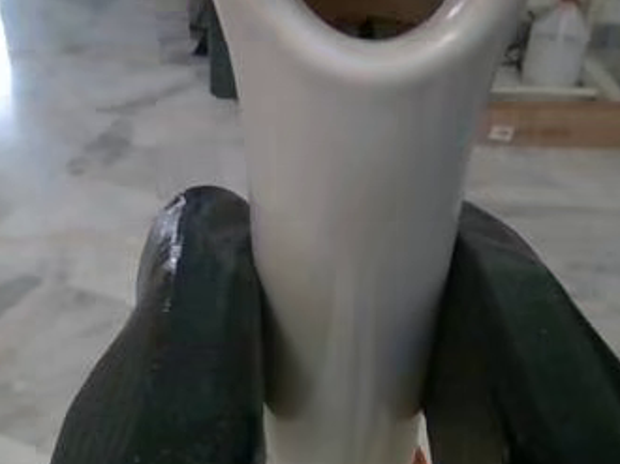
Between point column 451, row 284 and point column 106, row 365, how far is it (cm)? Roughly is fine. ~4 centimeters.
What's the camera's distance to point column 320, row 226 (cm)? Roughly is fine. ~7 centimeters.
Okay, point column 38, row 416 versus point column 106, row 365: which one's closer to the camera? Point column 106, row 365.
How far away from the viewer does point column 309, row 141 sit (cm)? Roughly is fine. ~6 centimeters.
